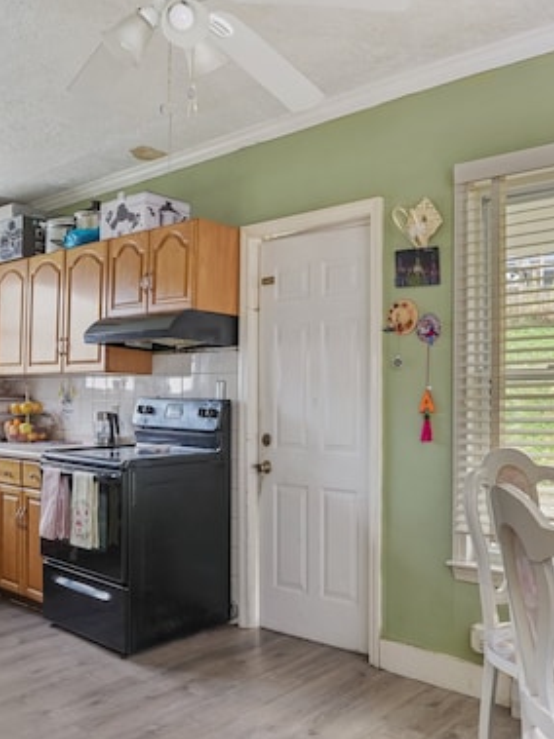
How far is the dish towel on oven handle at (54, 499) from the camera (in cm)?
326.6
